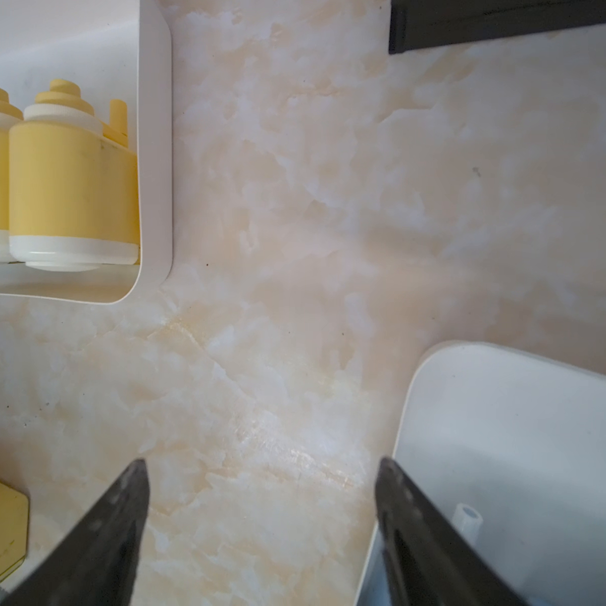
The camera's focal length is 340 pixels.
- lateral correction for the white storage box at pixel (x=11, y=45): left by 200 mm
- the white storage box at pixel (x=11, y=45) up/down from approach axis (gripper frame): up by 131 mm
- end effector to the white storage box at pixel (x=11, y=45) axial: 255 mm
